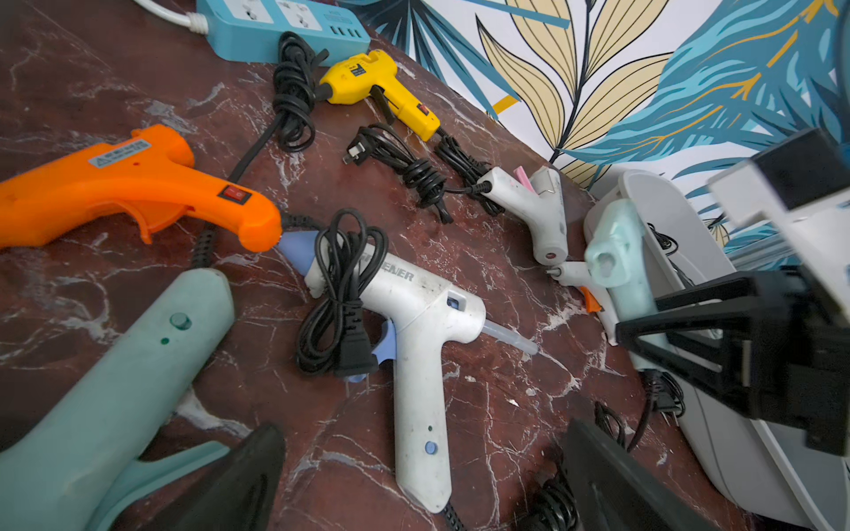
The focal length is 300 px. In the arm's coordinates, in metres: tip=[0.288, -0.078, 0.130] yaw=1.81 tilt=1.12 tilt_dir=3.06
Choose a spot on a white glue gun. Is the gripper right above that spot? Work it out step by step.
White glue gun: pixel (435, 314)
Going straight down, the gripper lands at: (316, 446)
Offset right in the image ≈ 0.062 m
Offset up in the image ≈ 0.080 m
Image right, in the arm's axes = (cos(yaw), sin(yaw)) = (cos(1.81), sin(1.81)) = (-0.237, 0.972)
Image up, in the arm's axes = (-sin(yaw), cos(yaw)) = (-0.972, -0.237)
Move = offset right · image right + offset up · image up = 0.062 · (-0.237, 0.972) + 0.080 · (-0.972, -0.237) = (-0.092, 0.041) m
Target = tip + move = (0.288, -0.078) + (-0.092, 0.041) = (0.196, -0.037) m
Distance to move = √((-0.092)² + 0.041²) = 0.101 m
Lined up (within 0.02 m)? 0.101 ≥ 0.02, so no
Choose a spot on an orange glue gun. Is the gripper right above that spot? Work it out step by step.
Orange glue gun: pixel (137, 178)
Going straight down, the gripper lands at: (316, 446)
Offset right in the image ≈ -0.127 m
Offset up in the image ≈ 0.114 m
Image right, in the arm's axes = (cos(yaw), sin(yaw)) = (cos(1.81), sin(1.81)) = (-0.237, 0.972)
Image up, in the arm's axes = (-sin(yaw), cos(yaw)) = (-0.972, -0.237)
Move = offset right · image right + offset up · image up = -0.127 · (-0.237, 0.972) + 0.114 · (-0.972, -0.237) = (-0.081, -0.150) m
Target = tip + move = (0.288, -0.078) + (-0.081, -0.150) = (0.207, -0.228) m
Distance to move = √((-0.081)² + (-0.150)²) = 0.170 m
Lined up (within 0.02 m)? 0.170 ≥ 0.02, so no
